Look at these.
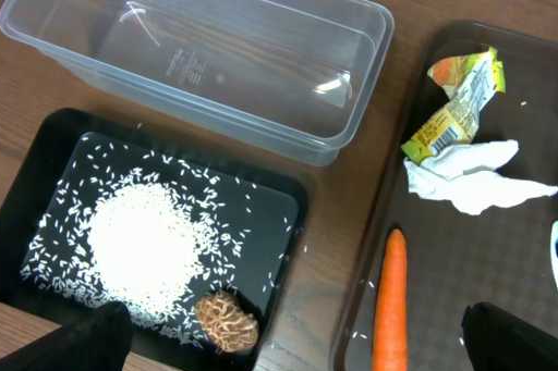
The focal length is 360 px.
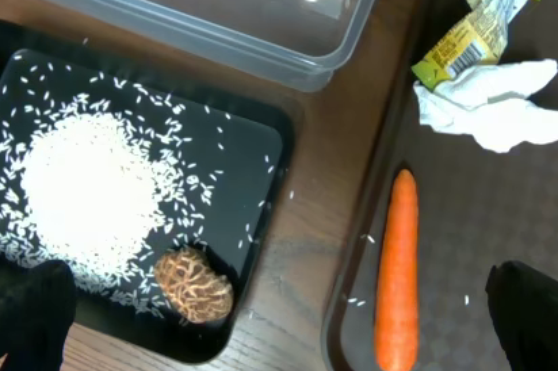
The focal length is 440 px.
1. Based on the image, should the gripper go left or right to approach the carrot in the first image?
right
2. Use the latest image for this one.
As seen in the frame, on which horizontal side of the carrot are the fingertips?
left
